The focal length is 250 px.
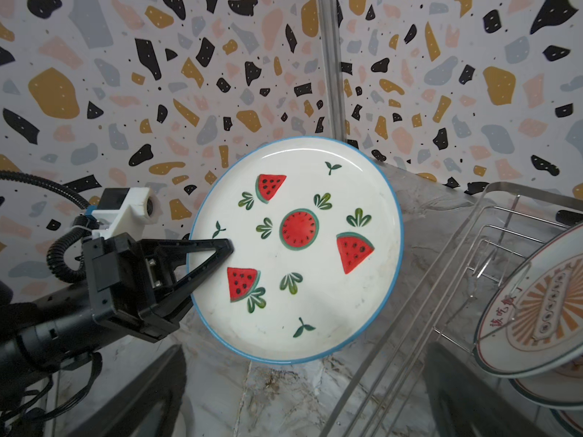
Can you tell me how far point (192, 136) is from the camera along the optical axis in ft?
1.738

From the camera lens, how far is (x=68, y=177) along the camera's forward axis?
1.472 ft

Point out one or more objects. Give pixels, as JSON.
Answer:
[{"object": "ribbed black cable", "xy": [51, 253]}]

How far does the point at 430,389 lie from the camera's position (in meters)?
0.087

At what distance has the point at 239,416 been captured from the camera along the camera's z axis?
291 millimetres

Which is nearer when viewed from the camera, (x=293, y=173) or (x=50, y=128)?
(x=293, y=173)

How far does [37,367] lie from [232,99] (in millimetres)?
496

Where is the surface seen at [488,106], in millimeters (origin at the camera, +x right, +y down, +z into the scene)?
(340, -180, 398)

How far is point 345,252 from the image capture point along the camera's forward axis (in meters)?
0.216

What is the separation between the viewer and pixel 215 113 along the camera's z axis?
0.536 m

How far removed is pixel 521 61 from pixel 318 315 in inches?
17.92

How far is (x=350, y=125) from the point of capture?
686mm

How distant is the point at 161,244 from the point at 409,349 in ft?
0.999

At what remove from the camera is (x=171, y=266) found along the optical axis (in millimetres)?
253

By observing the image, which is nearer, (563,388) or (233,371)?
(563,388)

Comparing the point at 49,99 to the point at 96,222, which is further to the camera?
the point at 49,99

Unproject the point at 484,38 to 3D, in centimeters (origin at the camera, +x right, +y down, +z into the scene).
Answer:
(30.2, -26.5, 36.3)

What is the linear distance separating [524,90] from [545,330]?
0.342 m
